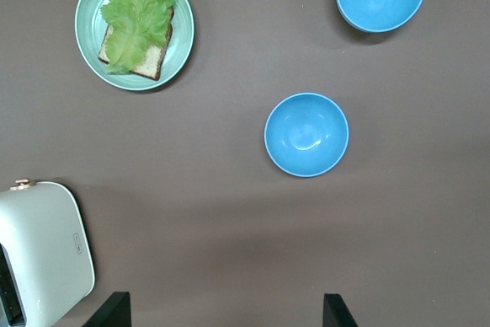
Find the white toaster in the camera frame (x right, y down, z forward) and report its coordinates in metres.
(-0.310, 0.116, 0.466)
